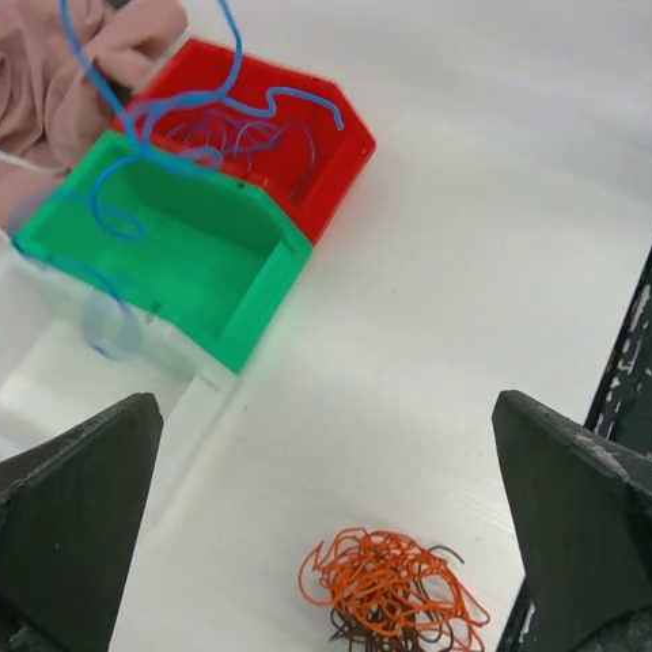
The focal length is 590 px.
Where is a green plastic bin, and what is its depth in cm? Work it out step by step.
Position in the image: (209, 270)
Opposite edges: (68, 177), (281, 300)
Apparent size = sqrt((281 - 68)^2 + (300 - 177)^2) = 246 px
Physical size ≈ 18.3 cm
Depth = focal length * physical size / apparent size = 590 * 18.3 / 246 = 43.9 cm
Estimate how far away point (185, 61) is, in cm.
49.4
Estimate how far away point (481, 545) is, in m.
0.394
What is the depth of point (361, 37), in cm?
60.9
